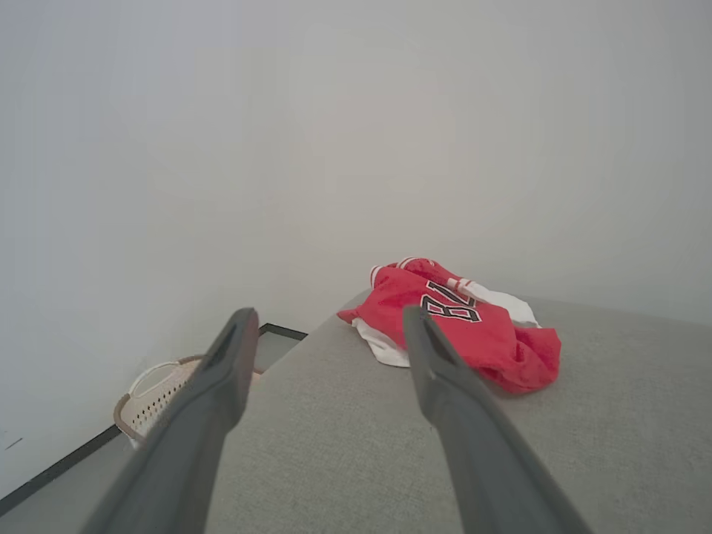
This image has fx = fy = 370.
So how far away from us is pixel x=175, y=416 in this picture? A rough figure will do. About 7 cm.
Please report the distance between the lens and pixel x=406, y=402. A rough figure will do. About 32 cm.
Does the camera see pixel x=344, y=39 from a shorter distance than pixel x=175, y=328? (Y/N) Y.
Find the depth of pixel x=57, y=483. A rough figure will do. About 68 cm.
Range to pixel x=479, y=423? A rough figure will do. About 7 cm.
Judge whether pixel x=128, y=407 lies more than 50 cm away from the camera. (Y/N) Y.
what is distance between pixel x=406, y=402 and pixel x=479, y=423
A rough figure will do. About 27 cm.
